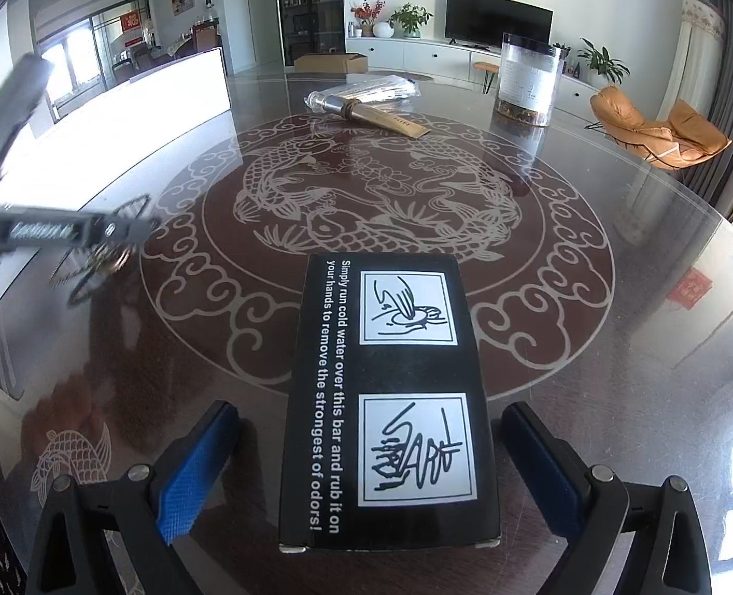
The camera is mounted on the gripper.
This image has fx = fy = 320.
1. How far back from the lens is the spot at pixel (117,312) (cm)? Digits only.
13.8
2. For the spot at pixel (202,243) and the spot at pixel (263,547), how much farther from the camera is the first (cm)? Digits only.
9.3
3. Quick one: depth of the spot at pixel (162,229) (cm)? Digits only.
18.1
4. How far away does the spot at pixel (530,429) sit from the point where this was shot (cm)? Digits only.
8.1
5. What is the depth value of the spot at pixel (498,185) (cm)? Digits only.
20.4
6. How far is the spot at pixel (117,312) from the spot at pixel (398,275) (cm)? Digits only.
15.3
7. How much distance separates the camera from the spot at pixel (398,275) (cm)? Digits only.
10.6
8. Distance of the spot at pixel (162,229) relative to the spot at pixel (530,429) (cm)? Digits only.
22.9
